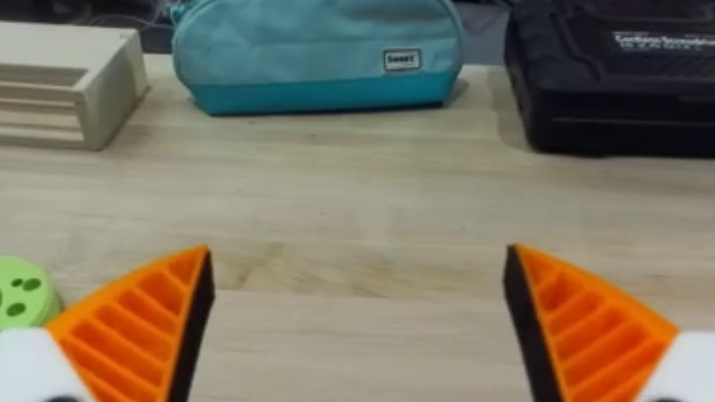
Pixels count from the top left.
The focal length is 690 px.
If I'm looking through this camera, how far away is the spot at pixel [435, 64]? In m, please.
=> ~0.571 metres
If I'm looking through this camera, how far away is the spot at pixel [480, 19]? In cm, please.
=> ~140.0 centimetres
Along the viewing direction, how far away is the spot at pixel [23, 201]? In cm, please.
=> ~47.2 centimetres
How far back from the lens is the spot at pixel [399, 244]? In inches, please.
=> ~17.3 inches
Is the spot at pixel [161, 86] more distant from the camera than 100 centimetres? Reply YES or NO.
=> NO
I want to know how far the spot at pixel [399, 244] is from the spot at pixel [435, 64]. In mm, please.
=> ~196 millimetres
